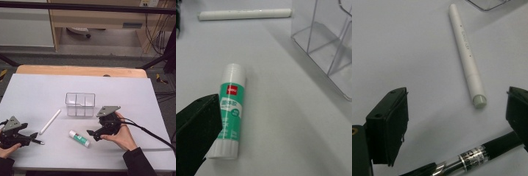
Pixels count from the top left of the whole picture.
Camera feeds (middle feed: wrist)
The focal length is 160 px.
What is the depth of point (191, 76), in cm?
19.8
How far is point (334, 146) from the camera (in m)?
0.157
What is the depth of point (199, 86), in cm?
19.1
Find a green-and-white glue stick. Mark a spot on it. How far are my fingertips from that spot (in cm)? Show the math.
Where the fingertips would meet: at (296, 97), depth: about 11.2 cm
Green-and-white glue stick: at (230, 110), depth: about 15.1 cm
Ahead = object depth - fingertip depth = 15.1 - 11.2 = 3.9 cm
Right of the fingertips: about -5.9 cm
Down from the fingertips: about 1.5 cm
Straight-line distance = sqrt(ahead^2 + right^2 + down^2) = sqrt(3.9^2 + (-5.9)^2 + 1.5^2) = 7.2 cm
